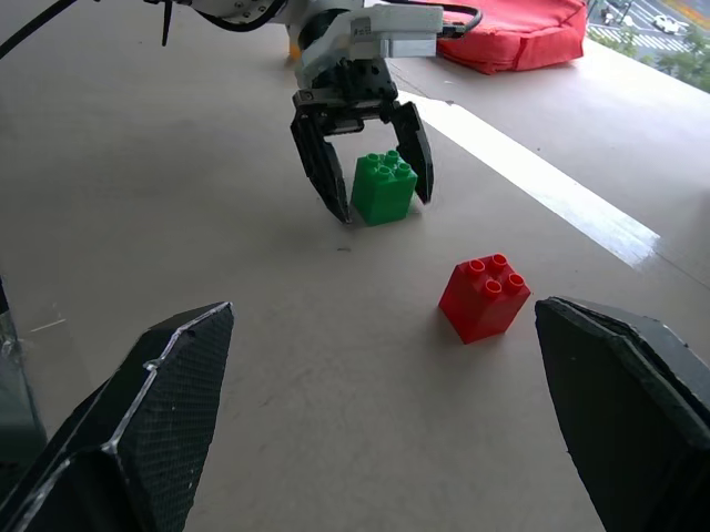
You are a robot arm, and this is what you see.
How far should the jaws open to grab the red cube at x=484, y=296? 45 mm
